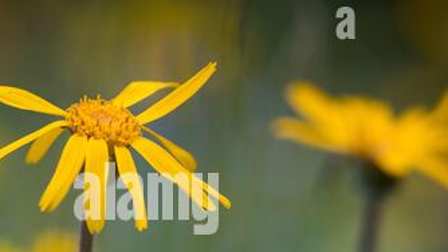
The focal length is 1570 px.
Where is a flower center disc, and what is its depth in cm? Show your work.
Location: (103, 121)
Endpoints: (67, 110), (140, 133)
Size in the image = √((140 - 67)² + (133 - 110)²) = 77 px
Actual size ≈ 1.7 cm
Depth = focal length × actual size / size in the image = 1570 × 1.7 / 77 = 34.7 cm
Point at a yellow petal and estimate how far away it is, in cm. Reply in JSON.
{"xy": [14, 97], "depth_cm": 36.2}
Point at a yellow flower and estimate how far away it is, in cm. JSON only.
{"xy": [106, 141], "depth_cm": 35.4}
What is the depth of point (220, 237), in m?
0.454
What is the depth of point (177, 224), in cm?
45.1
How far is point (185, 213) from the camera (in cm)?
43.9
